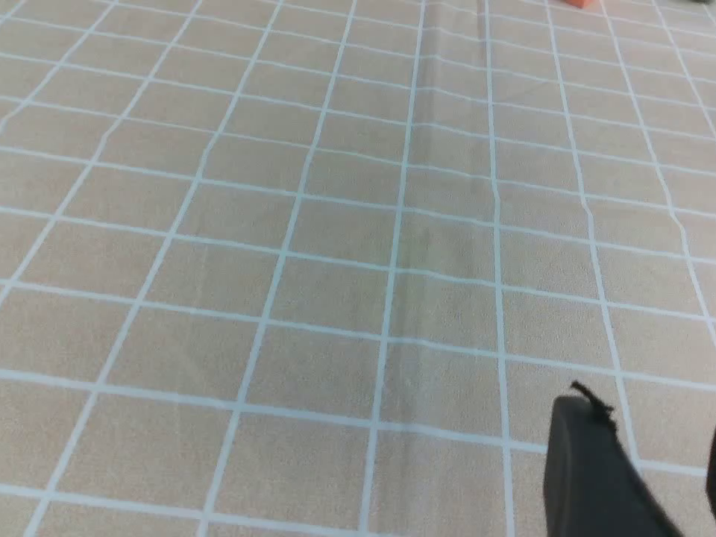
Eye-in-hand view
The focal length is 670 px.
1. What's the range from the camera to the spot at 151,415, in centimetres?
Roughly 23.1 cm
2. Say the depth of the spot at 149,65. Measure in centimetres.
Roughly 38.7 cm
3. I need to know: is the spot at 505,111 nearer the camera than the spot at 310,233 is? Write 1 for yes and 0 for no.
0
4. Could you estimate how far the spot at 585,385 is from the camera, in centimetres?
Roughly 26.4 cm
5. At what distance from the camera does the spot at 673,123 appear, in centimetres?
Roughly 42.9 cm
